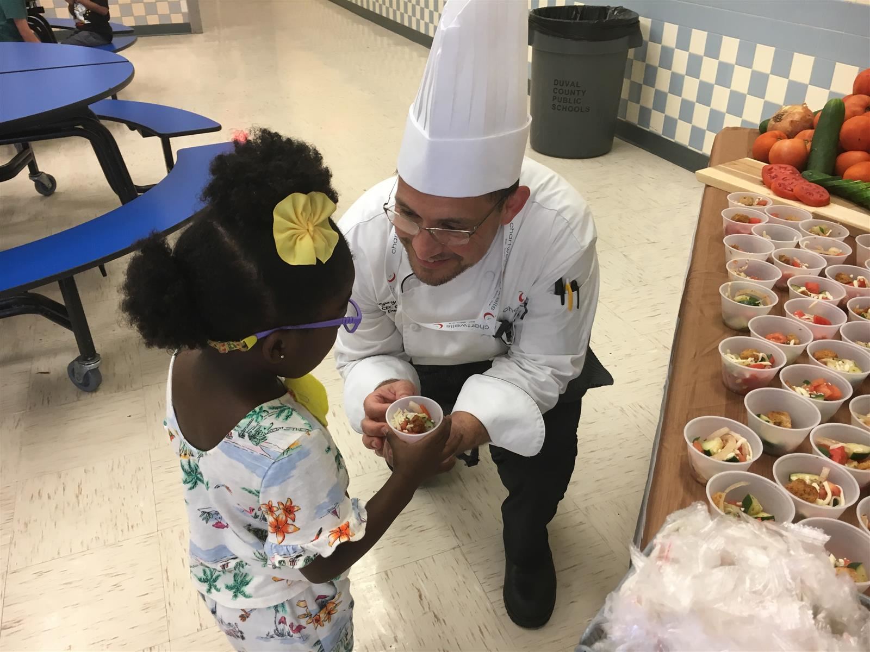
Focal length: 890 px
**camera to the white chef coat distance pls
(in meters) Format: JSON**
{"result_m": 1.33}

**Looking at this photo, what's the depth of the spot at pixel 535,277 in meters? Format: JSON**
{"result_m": 1.31}

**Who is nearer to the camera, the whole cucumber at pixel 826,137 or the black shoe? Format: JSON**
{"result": "black shoe"}

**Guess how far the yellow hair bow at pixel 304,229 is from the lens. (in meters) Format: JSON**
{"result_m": 0.97}

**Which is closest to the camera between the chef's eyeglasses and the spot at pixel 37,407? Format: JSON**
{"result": "chef's eyeglasses"}

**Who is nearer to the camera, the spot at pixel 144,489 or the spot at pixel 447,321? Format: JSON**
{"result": "spot at pixel 447,321"}

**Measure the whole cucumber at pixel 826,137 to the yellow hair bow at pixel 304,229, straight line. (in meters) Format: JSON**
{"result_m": 1.16}

